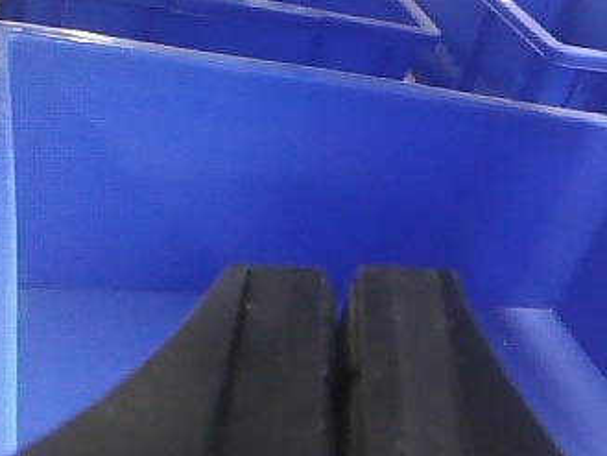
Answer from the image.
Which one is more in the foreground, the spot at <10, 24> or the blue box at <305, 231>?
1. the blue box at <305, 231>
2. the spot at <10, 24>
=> 2. the spot at <10, 24>
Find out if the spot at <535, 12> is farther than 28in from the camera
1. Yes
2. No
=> 1. Yes
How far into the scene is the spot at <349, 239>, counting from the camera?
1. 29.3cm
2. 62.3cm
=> 2. 62.3cm
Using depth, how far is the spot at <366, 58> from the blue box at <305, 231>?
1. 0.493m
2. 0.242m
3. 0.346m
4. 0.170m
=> 4. 0.170m
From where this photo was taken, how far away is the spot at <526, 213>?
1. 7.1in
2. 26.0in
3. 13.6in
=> 2. 26.0in
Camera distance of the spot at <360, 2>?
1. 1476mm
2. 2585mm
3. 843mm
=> 3. 843mm
